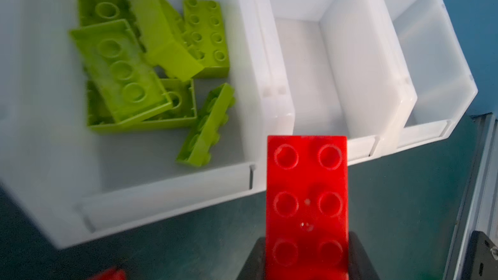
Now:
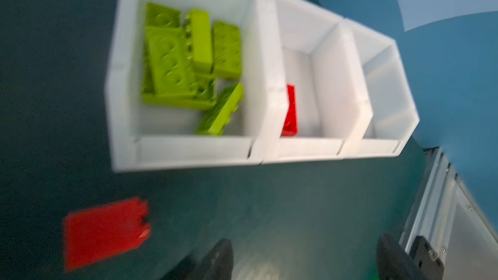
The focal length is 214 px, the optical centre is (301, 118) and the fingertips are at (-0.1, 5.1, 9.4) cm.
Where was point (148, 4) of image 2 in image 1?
out of view
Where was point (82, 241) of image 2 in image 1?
out of view
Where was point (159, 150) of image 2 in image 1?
[119, 209]
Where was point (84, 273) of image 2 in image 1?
out of view
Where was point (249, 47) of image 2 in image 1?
[234, 29]
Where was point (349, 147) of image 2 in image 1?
[386, 142]
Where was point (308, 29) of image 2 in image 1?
out of view
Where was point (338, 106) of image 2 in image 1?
[366, 91]
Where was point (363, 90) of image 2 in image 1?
[401, 64]
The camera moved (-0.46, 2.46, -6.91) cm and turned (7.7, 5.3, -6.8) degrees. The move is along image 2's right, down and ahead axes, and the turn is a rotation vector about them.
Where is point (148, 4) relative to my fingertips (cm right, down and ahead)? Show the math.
Match in image 1: out of view, so can't triangulate
Depth ~ 21.2 cm
Right of the camera ~ -15.1 cm
Down from the camera ~ -10.6 cm
Offset = (right, down, depth) - fingertips = (-15.1, -10.6, 21.2) - (-0.1, 5.1, 9.4) = (-15.0, -15.7, 11.8) cm
Would the fingertips close on that exact spot? no
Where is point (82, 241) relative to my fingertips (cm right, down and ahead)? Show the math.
Match in image 1: out of view, so can't triangulate
Depth ~ 14.1 cm
Right of the camera ~ -14.5 cm
Down from the camera ~ 7.5 cm
Offset = (right, down, depth) - fingertips = (-14.5, 7.5, 14.1) - (-0.1, 5.1, 9.4) = (-14.4, 2.4, 4.7) cm
Would the fingertips close on that exact spot? no
